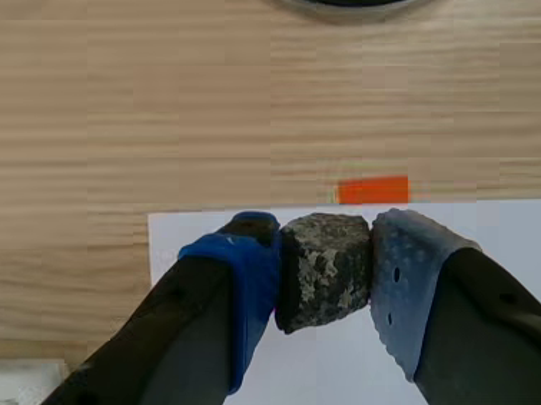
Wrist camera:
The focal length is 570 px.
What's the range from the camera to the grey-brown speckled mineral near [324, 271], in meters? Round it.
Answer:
0.14
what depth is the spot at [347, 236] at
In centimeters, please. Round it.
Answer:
14
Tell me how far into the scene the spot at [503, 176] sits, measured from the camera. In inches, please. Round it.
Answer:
6
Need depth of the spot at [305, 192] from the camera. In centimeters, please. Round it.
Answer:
16
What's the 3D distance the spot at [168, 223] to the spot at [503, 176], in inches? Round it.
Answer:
4
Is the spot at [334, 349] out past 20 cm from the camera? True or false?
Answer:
false
